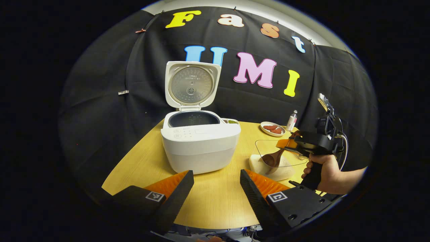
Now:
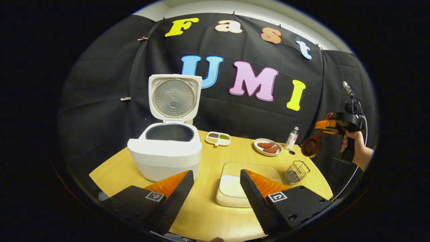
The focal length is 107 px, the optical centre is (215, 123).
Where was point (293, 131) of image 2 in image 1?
[292, 114]
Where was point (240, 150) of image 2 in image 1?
[251, 133]
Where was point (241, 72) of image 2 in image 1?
[244, 62]
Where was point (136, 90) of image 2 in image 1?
[135, 82]
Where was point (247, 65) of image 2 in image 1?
[249, 56]
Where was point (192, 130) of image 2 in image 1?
[214, 115]
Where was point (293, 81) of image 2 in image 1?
[289, 71]
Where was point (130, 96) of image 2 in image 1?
[128, 90]
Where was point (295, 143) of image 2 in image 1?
[295, 125]
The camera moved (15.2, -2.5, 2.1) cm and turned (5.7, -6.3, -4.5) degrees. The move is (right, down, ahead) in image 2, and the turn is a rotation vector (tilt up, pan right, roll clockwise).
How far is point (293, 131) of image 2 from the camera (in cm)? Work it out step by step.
Same point in image 1: (292, 114)
Lens distortion: too large to triangulate
Estimated depth ≈ 63.7 cm
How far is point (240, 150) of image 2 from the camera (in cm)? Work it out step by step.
Same point in image 1: (251, 133)
Lens distortion: too large to triangulate
Estimated depth ≈ 62.3 cm
